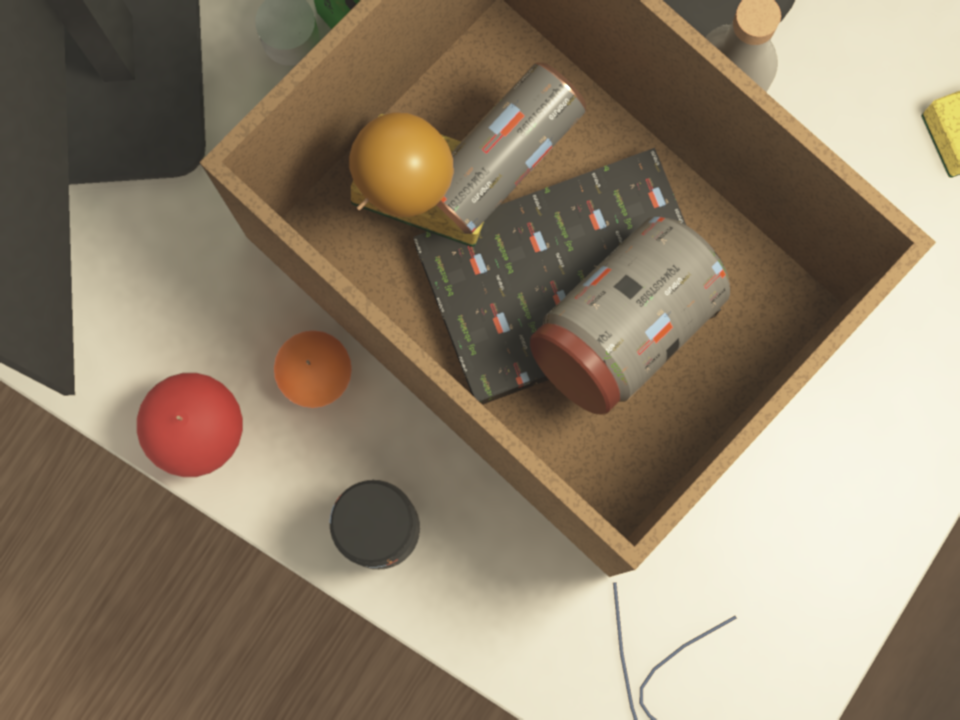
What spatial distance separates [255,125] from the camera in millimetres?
1093

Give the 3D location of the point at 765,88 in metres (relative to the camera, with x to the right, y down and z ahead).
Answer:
(0.210, -0.199, 1.179)

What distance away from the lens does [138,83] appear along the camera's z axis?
1.316 meters

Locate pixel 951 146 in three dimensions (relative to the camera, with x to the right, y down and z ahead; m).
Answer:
(0.376, -0.170, 1.281)

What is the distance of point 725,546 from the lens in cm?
126.7

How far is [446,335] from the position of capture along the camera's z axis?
1.290 meters

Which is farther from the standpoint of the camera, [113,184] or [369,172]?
[113,184]

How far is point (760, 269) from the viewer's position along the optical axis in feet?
4.260

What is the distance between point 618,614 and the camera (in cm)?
125.5

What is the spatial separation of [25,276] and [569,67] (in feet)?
1.643

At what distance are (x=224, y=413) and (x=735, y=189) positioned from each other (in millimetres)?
436

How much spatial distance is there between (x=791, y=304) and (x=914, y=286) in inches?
4.00

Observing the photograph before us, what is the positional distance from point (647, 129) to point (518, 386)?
244 mm

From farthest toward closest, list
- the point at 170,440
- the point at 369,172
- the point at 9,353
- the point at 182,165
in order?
the point at 182,165
the point at 170,440
the point at 369,172
the point at 9,353

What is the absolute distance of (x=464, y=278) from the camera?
1265 millimetres

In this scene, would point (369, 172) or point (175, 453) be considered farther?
point (175, 453)

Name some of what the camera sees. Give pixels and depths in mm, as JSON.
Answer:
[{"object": "can", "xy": [509, 145], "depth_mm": 1184}]

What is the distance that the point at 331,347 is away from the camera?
1.243m
